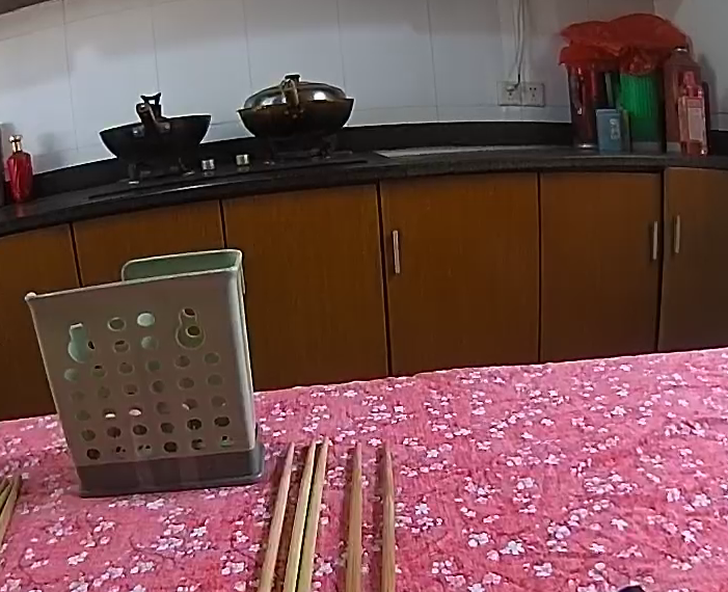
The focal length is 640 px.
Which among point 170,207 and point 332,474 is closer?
point 332,474

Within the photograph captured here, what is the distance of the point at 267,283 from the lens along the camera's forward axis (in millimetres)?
1550

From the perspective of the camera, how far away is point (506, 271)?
162.6 centimetres

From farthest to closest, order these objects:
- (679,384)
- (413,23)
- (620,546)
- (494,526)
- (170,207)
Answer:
(413,23), (170,207), (679,384), (494,526), (620,546)

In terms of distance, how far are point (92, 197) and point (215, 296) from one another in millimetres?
1373

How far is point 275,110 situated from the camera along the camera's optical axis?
1.649m

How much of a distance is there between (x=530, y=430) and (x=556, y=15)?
2011 millimetres

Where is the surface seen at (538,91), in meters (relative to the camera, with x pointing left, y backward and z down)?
(-0.595, -2.089, -0.719)

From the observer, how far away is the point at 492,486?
37.7 centimetres

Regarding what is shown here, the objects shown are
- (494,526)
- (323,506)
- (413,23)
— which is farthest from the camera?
(413,23)

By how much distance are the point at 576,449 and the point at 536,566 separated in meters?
0.140

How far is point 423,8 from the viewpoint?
1983mm

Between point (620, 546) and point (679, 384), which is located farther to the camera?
point (679, 384)

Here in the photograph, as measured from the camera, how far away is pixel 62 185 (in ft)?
6.322

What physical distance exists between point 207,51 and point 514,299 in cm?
122.0

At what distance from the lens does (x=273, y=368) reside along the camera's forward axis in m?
1.602

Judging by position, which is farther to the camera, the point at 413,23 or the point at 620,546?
the point at 413,23

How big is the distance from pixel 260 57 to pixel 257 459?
179.7 centimetres

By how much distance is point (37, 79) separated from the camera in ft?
6.099

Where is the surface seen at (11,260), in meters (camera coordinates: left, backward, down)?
(0.871, -1.438, -0.121)

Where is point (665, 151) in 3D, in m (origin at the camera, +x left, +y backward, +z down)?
(-0.973, -1.907, -0.506)

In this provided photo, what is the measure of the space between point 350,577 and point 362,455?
0.136 m

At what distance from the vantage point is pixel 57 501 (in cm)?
38.1
